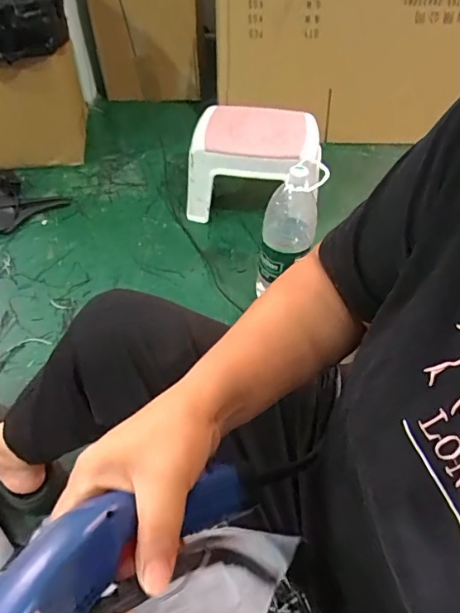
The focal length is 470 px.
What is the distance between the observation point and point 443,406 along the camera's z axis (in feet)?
0.808

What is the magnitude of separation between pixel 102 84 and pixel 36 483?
1.294m

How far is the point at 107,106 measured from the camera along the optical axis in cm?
154.0

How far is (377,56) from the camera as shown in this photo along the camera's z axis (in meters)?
1.287

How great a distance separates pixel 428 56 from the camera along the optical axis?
1275 mm

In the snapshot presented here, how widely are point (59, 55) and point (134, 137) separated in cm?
29.2

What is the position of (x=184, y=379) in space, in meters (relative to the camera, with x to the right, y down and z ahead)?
(-0.031, 0.050, 0.322)

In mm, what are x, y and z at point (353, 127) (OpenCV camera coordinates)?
(351, -508, 1348)

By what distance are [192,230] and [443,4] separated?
869 mm

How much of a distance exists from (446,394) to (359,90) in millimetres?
1275

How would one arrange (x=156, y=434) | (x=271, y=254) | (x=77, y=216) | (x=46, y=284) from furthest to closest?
(x=77, y=216) → (x=46, y=284) → (x=271, y=254) → (x=156, y=434)

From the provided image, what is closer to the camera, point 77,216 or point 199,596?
point 199,596

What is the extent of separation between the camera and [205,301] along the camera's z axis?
1.032 m

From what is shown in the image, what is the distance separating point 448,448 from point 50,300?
939 millimetres

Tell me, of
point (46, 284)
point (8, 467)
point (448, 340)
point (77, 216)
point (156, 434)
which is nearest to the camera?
point (448, 340)

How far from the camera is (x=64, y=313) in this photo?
3.322ft

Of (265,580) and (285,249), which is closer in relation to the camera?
(265,580)

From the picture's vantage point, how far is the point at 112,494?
265 mm

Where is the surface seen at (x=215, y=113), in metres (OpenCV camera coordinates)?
(-0.034, -0.451, 1.109)

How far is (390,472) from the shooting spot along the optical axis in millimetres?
260

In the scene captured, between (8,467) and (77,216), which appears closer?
(8,467)

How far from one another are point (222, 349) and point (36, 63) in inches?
42.32

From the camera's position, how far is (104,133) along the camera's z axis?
1.416m
